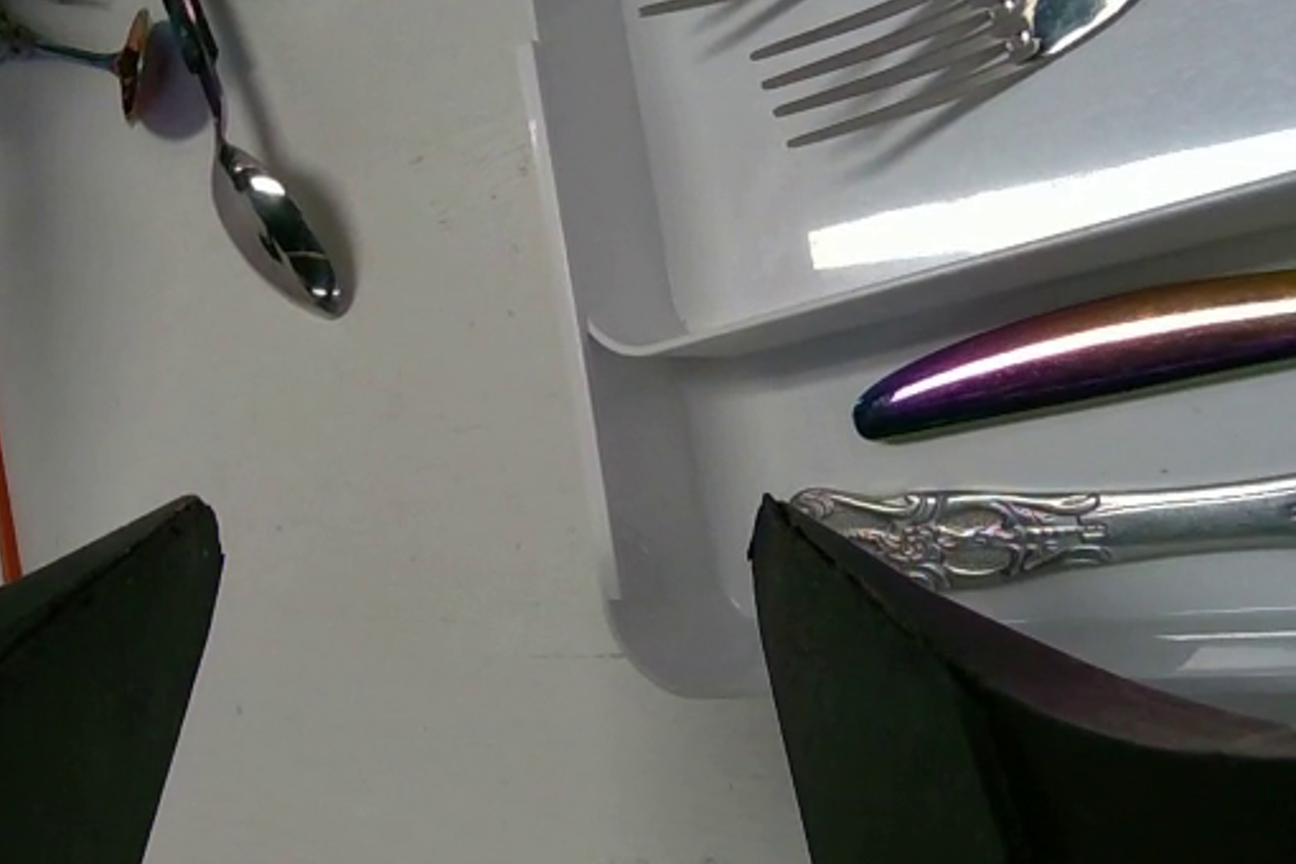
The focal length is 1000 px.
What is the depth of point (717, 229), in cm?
22.4
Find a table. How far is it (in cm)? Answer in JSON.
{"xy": [397, 801], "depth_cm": 30.2}
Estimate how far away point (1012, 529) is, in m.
0.185
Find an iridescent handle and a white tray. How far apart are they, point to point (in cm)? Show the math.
Iridescent handle: pixel (1096, 349), depth: about 17.1 cm
White tray: pixel (570, 163), depth: about 20.7 cm
Gap across the image: about 9.9 cm
Depth gap = 20.7 - 17.1 = 3.6 cm
Total distance = sqrt(gap across the image^2 + depth gap^2) = sqrt(9.9^2 + 3.6^2) = 10.5 cm
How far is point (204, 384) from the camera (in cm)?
36.1
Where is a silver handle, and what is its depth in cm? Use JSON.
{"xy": [1060, 522], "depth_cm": 18.0}
